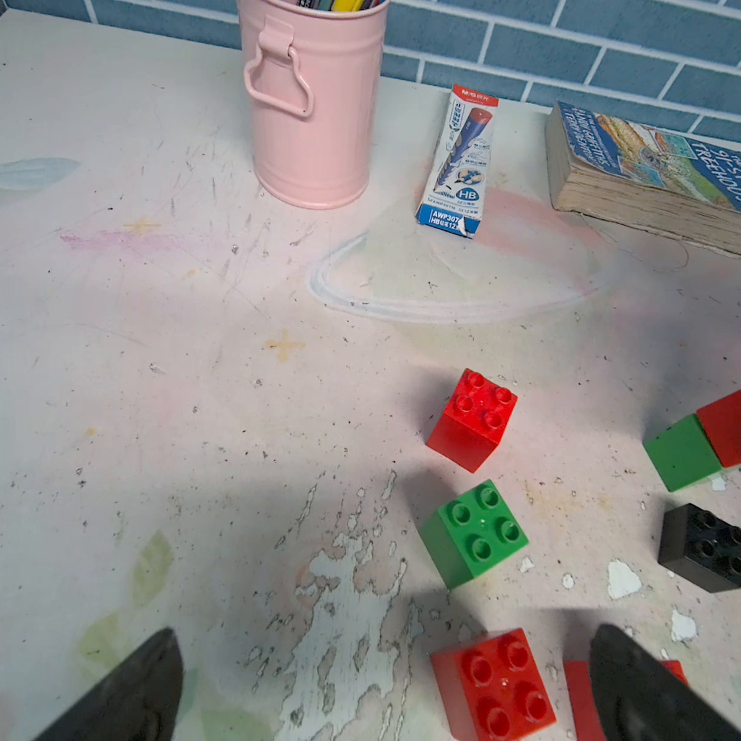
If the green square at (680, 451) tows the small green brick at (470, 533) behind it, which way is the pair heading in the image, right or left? right
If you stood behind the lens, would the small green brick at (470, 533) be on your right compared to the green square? no
